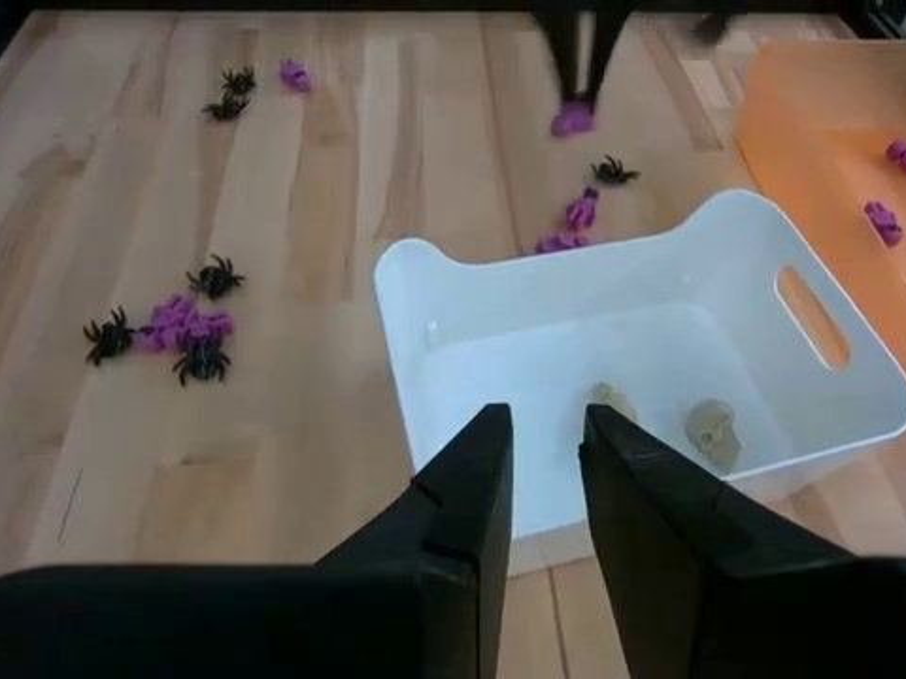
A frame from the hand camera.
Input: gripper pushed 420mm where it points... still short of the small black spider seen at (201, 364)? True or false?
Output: False.
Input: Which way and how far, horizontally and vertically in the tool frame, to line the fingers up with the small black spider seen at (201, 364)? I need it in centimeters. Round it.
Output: left: 16, then down: 7
